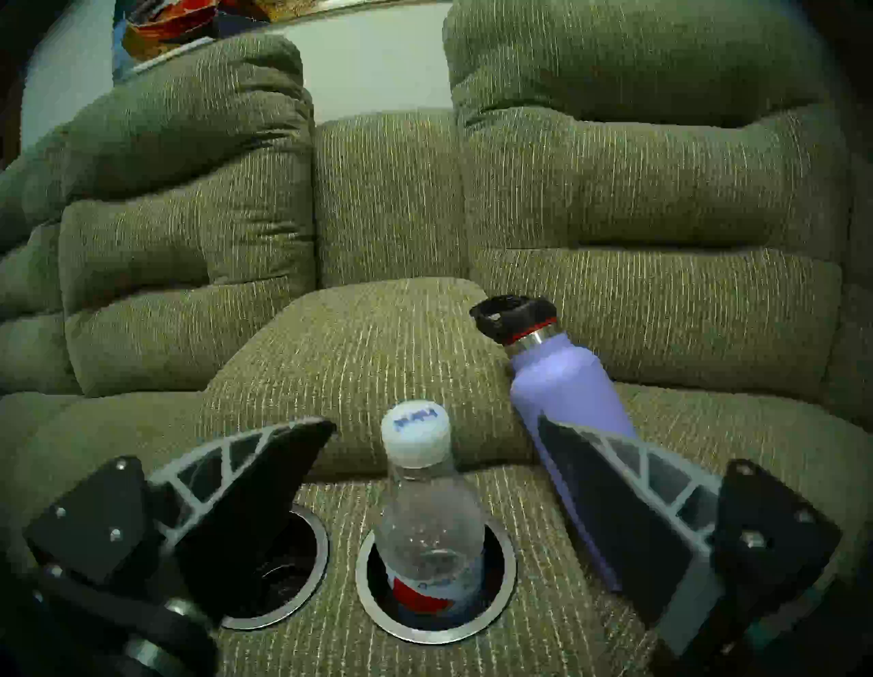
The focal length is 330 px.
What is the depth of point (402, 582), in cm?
17.5
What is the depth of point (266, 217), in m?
0.536
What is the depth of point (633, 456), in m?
0.072
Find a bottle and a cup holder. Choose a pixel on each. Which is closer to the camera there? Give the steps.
Bottle: pixel (431, 525), depth ≈ 16.7 cm
Cup holder: pixel (289, 574), depth ≈ 23.4 cm
Compare the depths: 16.7 < 23.4
Answer: bottle
